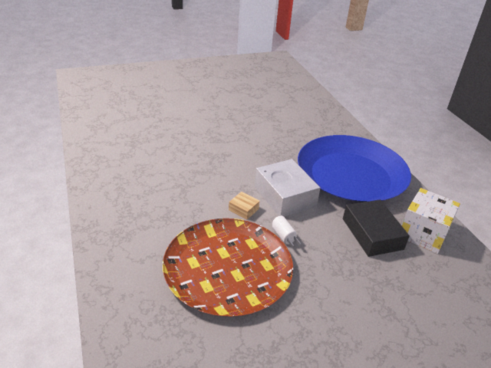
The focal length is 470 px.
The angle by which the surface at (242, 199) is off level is 0°.
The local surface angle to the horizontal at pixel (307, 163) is 37°.
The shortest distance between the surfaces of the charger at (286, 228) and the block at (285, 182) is 21mm.
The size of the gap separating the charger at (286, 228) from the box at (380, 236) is 103mm.
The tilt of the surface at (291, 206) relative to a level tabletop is 90°.
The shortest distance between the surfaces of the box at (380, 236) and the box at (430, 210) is 6mm.
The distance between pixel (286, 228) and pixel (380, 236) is 149mm.
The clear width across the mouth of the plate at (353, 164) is 215mm.
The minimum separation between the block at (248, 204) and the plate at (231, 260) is 19mm.
